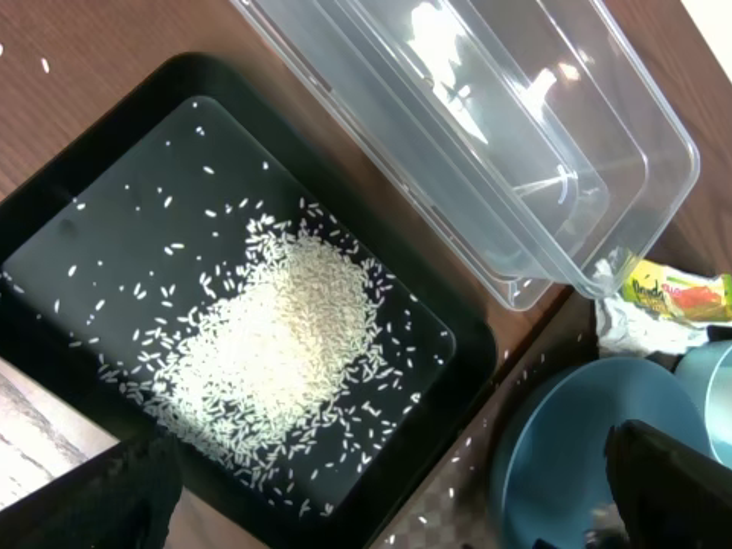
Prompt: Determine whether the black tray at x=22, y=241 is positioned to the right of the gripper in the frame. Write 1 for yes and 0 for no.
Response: 0

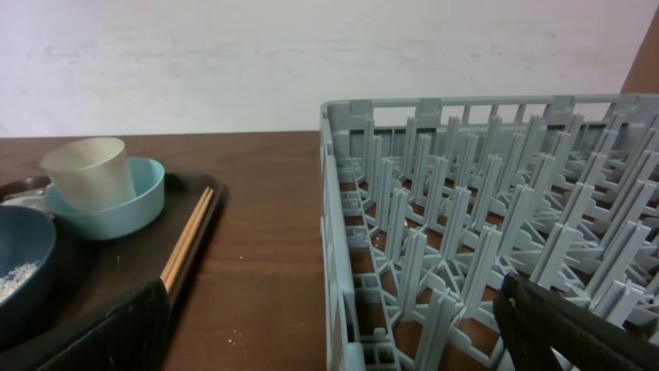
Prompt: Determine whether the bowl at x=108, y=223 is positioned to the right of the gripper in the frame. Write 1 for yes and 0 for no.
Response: 0

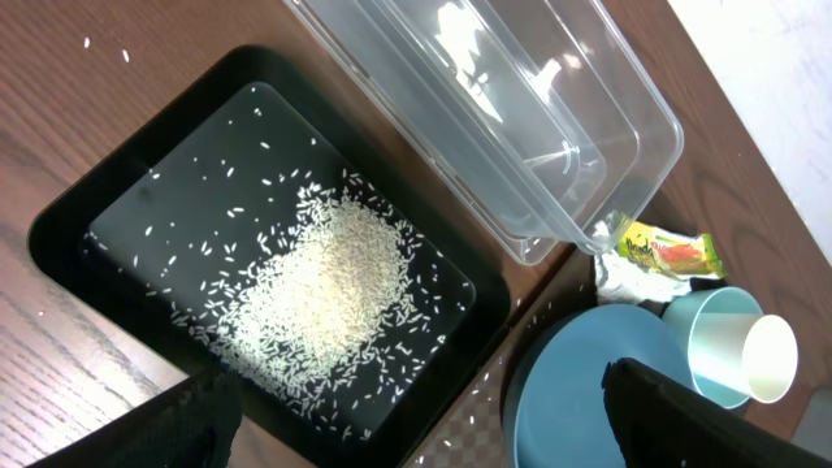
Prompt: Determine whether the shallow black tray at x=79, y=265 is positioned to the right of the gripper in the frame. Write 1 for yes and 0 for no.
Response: 0

